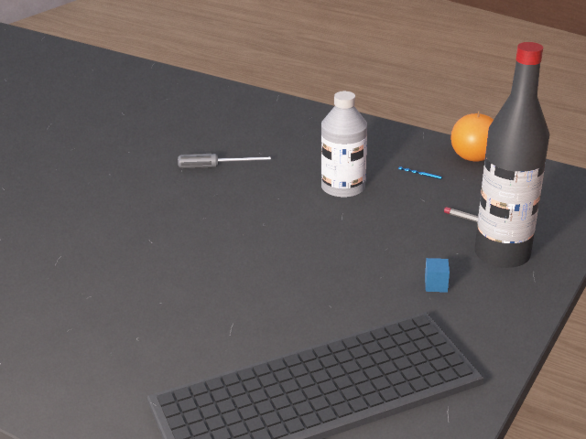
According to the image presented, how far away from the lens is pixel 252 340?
1123mm

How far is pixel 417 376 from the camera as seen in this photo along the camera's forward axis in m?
1.04

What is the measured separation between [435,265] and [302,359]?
23.6 cm

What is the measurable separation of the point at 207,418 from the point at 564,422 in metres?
1.19

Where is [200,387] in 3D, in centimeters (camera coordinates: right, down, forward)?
(-10.4, 18.8, 103.3)

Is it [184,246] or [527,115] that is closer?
[527,115]

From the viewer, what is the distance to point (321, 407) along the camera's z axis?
100.4cm

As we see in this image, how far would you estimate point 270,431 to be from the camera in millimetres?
977

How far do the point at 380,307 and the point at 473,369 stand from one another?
6.38 inches

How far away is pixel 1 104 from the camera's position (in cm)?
167.1

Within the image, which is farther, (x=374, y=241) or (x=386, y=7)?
(x=386, y=7)

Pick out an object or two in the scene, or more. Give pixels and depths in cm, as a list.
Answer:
- block [437,274]: 118.2 cm
- screwdriver [207,160]: 145.8 cm

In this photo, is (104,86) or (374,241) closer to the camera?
(374,241)

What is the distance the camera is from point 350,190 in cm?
138.7

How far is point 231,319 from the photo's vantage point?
1.16 m

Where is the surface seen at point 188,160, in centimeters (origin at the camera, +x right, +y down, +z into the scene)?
(-16.6, -9.3, 145.7)

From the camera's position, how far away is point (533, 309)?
1.16m

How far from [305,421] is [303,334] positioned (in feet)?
0.53
